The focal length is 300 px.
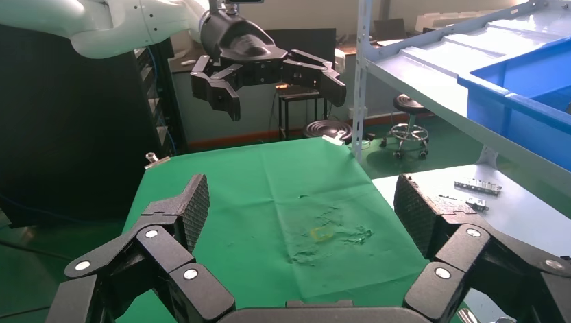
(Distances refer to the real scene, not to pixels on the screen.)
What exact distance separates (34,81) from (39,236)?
3.654 ft

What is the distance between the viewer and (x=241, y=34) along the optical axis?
371 mm

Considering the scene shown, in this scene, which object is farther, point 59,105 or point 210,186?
point 59,105

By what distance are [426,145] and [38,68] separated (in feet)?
8.38

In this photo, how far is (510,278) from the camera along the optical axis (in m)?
0.09

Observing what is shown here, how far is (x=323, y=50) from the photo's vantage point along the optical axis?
2217 mm

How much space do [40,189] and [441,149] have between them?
2.95 metres

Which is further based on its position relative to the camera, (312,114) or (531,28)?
(312,114)

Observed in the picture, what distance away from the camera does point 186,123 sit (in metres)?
2.65

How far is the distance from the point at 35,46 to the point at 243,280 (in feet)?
5.68

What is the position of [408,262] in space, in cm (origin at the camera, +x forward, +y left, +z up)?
(55.2, -23.0, -18.9)

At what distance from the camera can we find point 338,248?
59.2 cm

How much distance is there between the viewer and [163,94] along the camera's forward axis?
2292 mm

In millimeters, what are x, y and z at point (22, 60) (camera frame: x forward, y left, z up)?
(1533, 1354, 519)

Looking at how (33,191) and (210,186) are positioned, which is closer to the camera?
(210,186)

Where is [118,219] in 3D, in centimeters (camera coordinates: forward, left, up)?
(213.5, 119.9, -41.5)

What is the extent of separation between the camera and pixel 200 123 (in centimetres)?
267.3

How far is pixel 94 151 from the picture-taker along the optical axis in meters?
1.85

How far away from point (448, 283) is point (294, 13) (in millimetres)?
2661

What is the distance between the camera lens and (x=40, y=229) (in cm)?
210.0

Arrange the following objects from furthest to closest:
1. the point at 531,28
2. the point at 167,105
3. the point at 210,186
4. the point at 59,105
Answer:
the point at 167,105, the point at 59,105, the point at 210,186, the point at 531,28

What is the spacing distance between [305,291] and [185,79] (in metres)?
2.29

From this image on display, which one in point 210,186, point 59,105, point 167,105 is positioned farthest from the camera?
point 167,105
